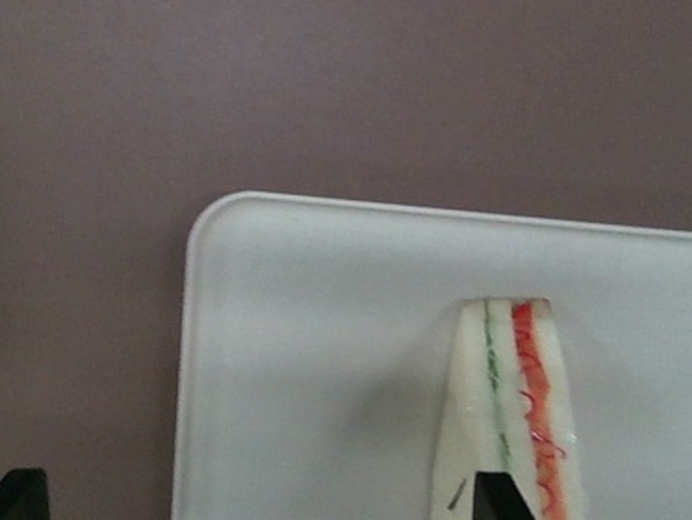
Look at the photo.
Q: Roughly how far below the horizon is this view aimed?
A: about 80 degrees
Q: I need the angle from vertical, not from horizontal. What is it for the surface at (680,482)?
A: about 90 degrees
